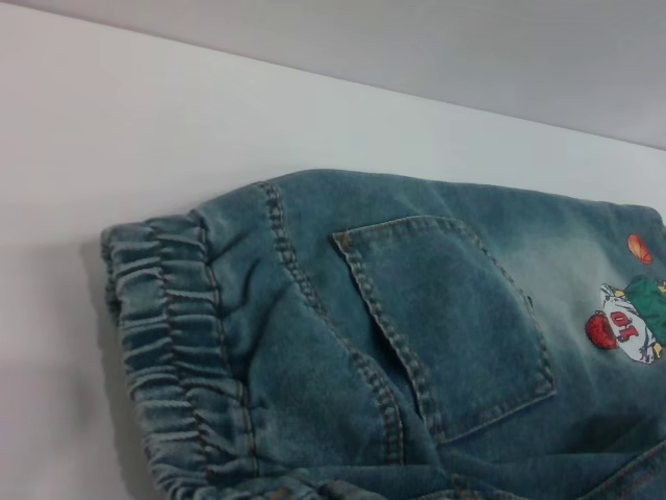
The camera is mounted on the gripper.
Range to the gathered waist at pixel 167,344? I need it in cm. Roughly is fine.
About 25 cm.

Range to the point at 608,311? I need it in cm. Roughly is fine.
About 43 cm.

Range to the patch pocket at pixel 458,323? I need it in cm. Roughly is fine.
About 34 cm.

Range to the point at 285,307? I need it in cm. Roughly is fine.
About 28 cm.

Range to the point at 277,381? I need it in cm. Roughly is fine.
About 26 cm.

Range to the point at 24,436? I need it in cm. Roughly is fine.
About 22 cm.

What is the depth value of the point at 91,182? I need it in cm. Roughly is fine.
About 29 cm.

